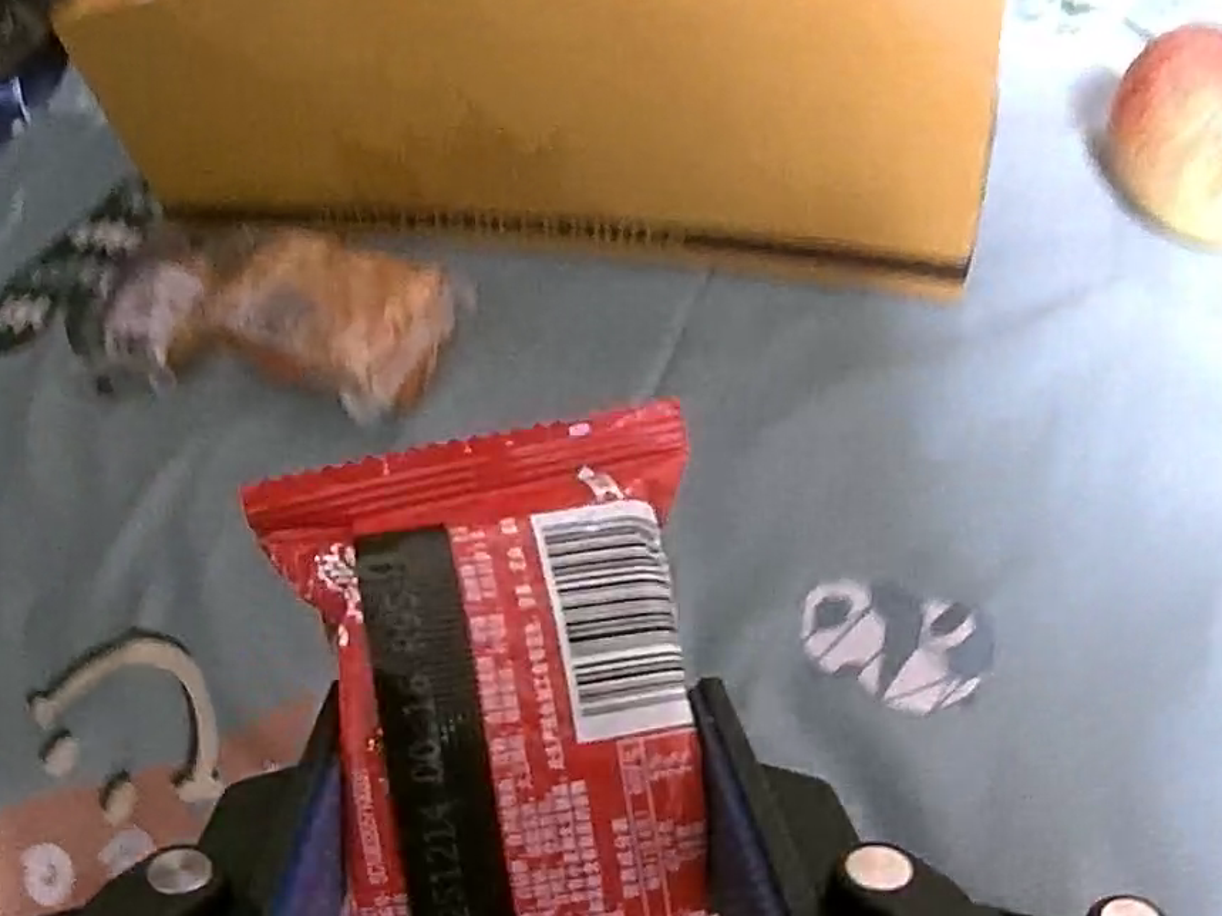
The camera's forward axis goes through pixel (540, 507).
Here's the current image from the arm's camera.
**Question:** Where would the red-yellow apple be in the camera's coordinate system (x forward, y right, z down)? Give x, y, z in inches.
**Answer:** (7.8, 8.5, -4.3)

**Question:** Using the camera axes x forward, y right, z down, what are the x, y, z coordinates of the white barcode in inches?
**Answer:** (4.2, 0.4, 0.7)

